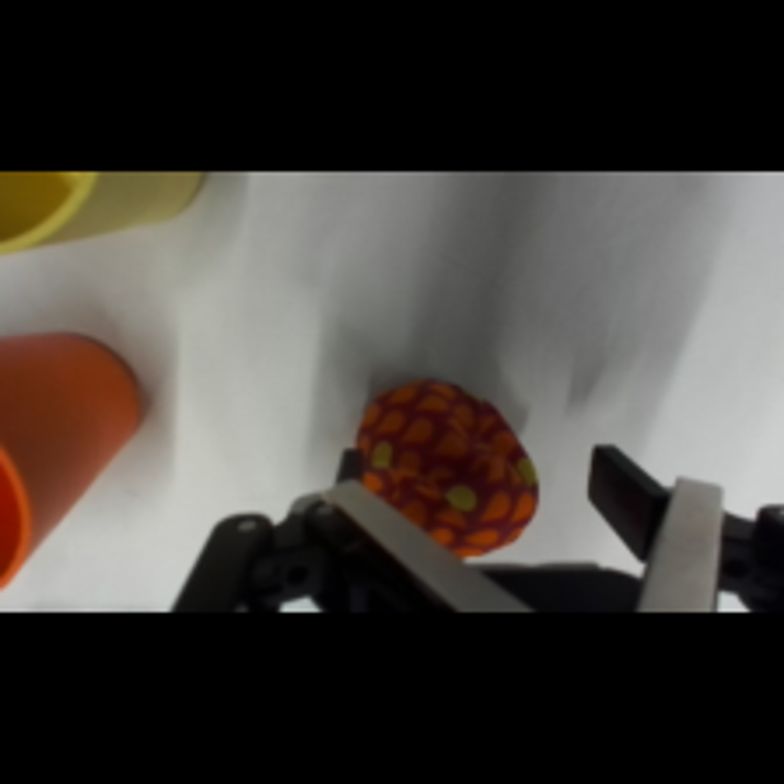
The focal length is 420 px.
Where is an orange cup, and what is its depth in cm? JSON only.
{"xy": [54, 435], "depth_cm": 12.4}
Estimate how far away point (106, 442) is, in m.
0.153
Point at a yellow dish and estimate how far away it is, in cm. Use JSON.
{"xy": [78, 204], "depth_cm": 9.2}
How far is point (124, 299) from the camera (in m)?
0.170
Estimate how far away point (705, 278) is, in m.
0.173
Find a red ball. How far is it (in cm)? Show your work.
Location: (446, 463)
Endpoints: (371, 402), (526, 522)
Size in the image = √((526 - 371)² + (522 - 402)²) = 196 px
Actual size ≈ 7.1 cm
Distance = focal length · actual size / size in the image = 420 · 7.1 / 196 = 15.2 cm
